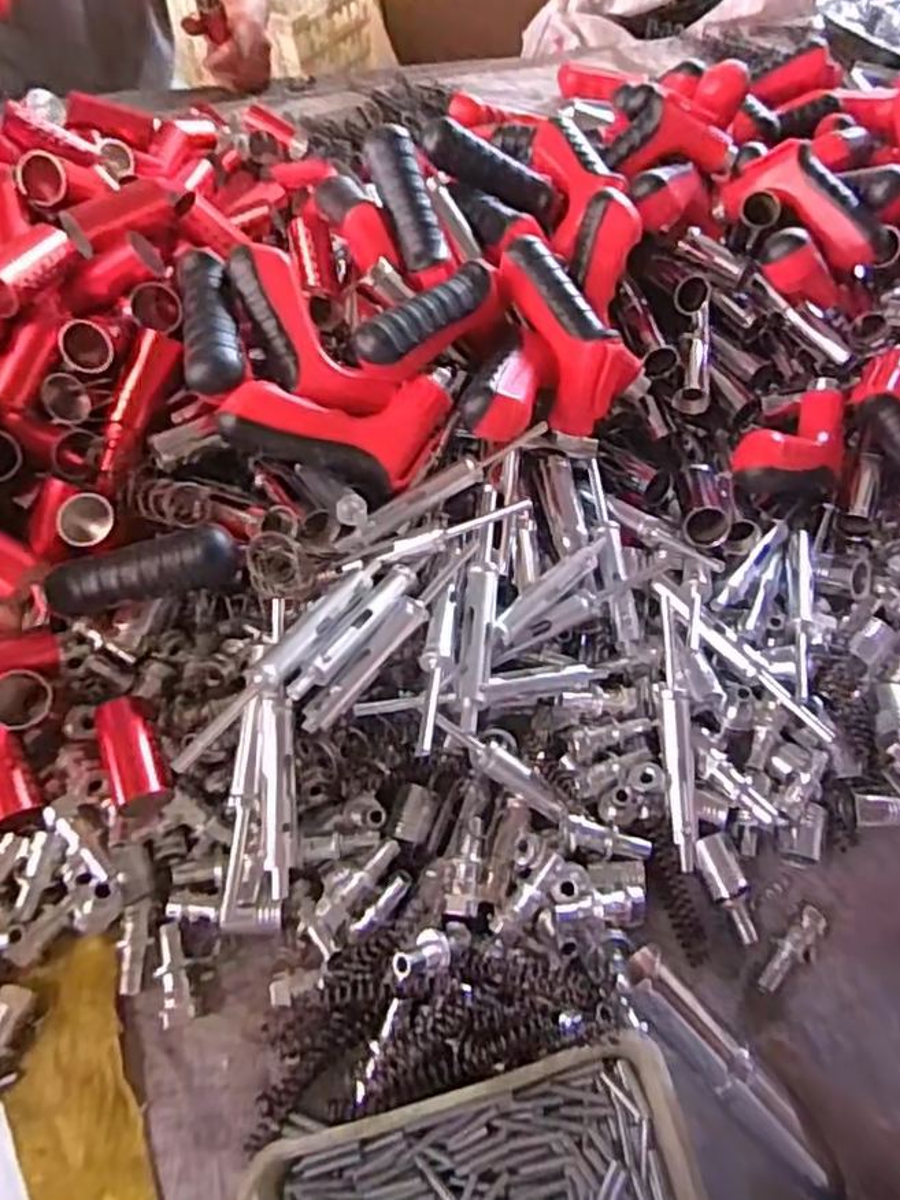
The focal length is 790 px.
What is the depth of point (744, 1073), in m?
0.35
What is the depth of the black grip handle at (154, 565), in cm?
43.5
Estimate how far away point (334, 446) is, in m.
0.46
